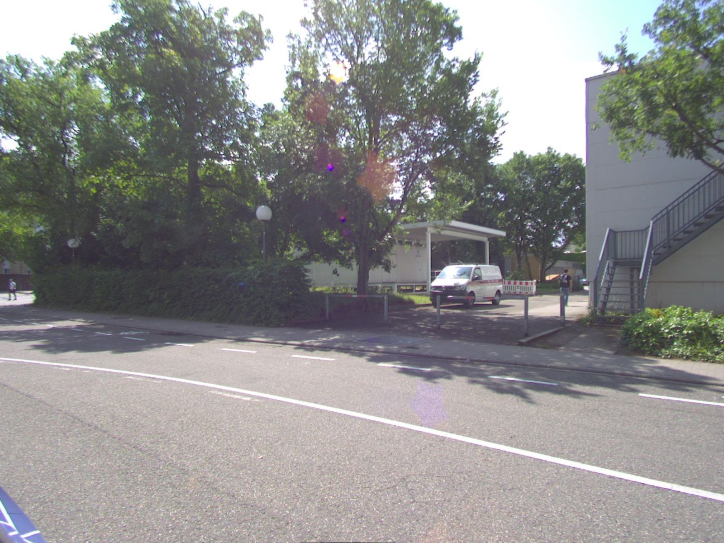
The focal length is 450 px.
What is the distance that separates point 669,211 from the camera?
1302cm

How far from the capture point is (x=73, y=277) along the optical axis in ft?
78.3

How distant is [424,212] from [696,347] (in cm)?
1195

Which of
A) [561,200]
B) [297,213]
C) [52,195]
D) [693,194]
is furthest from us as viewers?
[561,200]

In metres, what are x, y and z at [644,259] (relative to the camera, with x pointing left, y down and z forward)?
(-8.86, -0.36, 14.40)

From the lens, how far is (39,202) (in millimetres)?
25379

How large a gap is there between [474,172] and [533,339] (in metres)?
7.97

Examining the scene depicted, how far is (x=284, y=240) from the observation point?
59.8 ft

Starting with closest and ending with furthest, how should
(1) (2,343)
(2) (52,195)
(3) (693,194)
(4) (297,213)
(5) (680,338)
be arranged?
(5) (680,338)
(1) (2,343)
(3) (693,194)
(4) (297,213)
(2) (52,195)

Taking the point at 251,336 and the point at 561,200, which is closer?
the point at 251,336

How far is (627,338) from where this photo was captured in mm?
10266

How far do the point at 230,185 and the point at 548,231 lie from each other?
30815mm

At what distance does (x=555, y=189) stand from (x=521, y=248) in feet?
32.0

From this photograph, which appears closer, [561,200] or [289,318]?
[289,318]

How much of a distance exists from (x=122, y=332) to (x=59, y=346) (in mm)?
3237

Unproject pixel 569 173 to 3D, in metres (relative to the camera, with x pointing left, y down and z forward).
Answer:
(-19.19, -8.83, 42.32)

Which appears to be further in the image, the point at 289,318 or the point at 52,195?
the point at 52,195

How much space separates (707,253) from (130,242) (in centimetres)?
1935

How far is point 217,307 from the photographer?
1587 centimetres

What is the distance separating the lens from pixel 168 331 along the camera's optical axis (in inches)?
542

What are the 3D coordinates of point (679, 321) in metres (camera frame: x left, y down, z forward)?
(-6.32, 0.97, 9.14)

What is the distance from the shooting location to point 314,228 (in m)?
16.7

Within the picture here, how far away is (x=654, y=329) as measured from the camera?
8723mm
